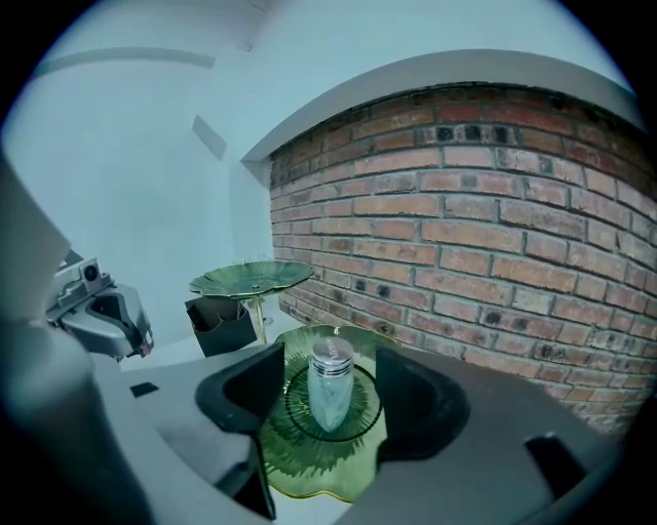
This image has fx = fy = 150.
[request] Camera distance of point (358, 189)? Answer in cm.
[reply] 41.9 cm.
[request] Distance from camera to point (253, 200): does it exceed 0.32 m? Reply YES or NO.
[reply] YES
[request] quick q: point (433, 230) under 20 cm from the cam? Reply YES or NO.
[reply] NO
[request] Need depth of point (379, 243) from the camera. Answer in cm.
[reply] 41.4 cm, roughly.
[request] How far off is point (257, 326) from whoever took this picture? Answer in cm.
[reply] Depth: 48.4 cm.
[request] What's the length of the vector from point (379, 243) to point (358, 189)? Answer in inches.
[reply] Roughly 6.7 in.
